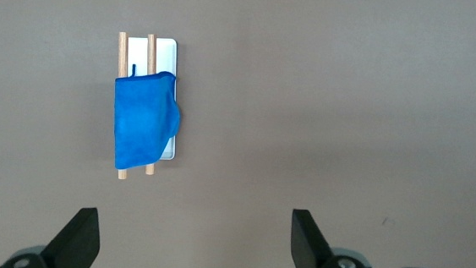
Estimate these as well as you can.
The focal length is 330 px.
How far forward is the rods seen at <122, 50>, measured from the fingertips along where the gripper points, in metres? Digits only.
0.377
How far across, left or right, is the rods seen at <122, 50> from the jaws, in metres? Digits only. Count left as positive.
0.142
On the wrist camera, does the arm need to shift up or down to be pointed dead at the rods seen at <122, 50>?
up
